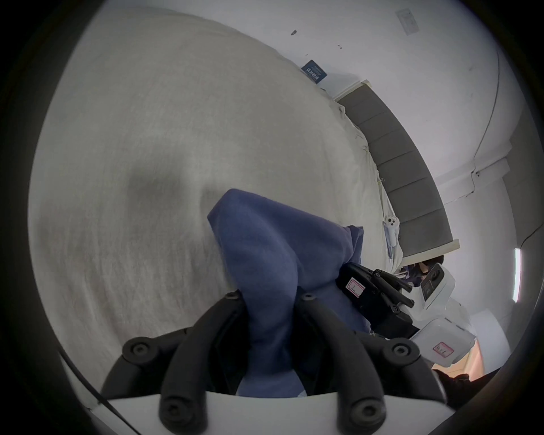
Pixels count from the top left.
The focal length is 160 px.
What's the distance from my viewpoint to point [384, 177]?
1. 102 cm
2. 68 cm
2.
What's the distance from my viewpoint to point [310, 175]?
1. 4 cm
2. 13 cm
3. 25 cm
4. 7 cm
3.
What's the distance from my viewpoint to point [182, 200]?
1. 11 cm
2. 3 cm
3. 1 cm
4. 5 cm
1.
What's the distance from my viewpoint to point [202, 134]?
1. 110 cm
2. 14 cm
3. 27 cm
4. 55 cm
2.
